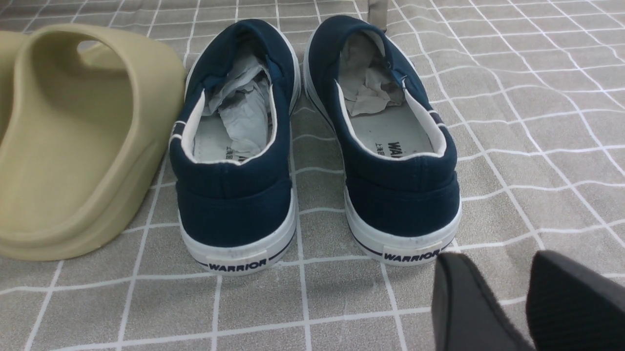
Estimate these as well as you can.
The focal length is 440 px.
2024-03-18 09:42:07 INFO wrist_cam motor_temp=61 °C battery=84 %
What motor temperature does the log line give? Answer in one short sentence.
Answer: The motor temperature is 61 °C.
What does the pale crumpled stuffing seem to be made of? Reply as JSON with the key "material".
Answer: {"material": "paper"}
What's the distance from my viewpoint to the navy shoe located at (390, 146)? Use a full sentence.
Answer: The navy shoe located at (390, 146) sits 29.6 cm from the camera.
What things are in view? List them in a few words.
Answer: two navy shoes, beige clog-like footwear, grid-patterned cloth, dark gripper fingers
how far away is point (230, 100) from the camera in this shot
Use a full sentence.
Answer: Point (230, 100) is at a depth of 31.9 cm.
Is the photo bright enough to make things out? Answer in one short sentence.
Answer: Yes, the light is a little dull but things are easy to make out.
